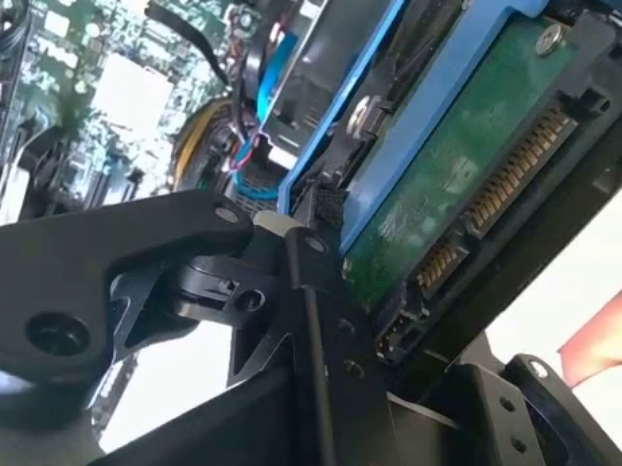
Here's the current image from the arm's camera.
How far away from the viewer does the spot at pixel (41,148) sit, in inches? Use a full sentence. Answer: Along the camera's viewing axis, the spot at pixel (41,148) is 13.8 inches out.
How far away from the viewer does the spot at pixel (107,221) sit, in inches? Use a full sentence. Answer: Along the camera's viewing axis, the spot at pixel (107,221) is 3.5 inches out.
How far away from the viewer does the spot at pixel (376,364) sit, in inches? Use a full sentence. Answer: Along the camera's viewing axis, the spot at pixel (376,364) is 3.3 inches out.
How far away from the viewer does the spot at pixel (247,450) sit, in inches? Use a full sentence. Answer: Along the camera's viewing axis, the spot at pixel (247,450) is 2.7 inches out.
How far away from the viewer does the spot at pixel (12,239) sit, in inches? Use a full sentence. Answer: Along the camera's viewing axis, the spot at pixel (12,239) is 3.0 inches out.
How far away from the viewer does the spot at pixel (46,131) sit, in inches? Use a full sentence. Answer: Along the camera's viewing axis, the spot at pixel (46,131) is 14.1 inches out.
